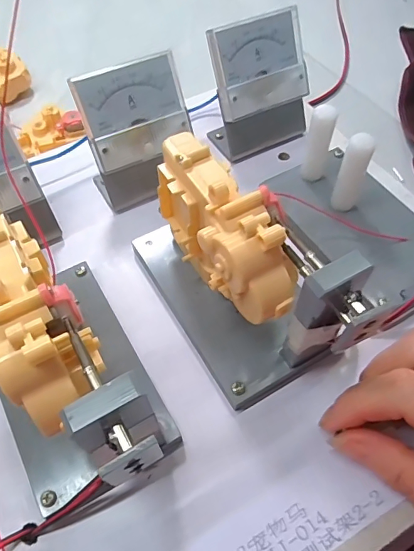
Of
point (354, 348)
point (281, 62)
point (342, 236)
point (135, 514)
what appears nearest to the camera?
point (135, 514)

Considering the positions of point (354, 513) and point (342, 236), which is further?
point (342, 236)

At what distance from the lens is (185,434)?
214mm

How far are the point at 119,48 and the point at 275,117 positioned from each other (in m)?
0.30

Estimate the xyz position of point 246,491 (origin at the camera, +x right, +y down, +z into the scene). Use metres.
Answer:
(0.018, 0.101, 0.200)

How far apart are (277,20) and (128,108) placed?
11.6 cm

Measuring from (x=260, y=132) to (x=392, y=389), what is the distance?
8.30 inches

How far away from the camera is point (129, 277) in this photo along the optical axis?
0.27 m

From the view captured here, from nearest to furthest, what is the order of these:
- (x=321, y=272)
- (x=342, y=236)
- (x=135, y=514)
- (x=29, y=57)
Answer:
(x=321, y=272) < (x=135, y=514) < (x=342, y=236) < (x=29, y=57)

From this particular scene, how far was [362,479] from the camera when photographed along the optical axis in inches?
7.96

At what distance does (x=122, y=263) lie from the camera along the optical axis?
27.2 cm

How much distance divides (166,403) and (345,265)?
11.4 cm

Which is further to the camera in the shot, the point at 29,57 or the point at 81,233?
the point at 29,57

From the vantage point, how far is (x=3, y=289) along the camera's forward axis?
6.48 inches

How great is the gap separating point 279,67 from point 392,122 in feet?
0.66

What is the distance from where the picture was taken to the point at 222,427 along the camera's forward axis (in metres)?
0.22

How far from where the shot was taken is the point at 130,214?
29.3 cm

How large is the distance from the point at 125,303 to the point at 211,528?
126 millimetres

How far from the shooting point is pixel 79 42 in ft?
1.74

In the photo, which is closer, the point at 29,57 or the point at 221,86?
the point at 221,86

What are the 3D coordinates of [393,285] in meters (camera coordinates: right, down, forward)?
(0.107, 0.006, 0.250)

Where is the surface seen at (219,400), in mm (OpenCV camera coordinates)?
(6, 65, 224)

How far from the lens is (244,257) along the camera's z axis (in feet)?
0.59
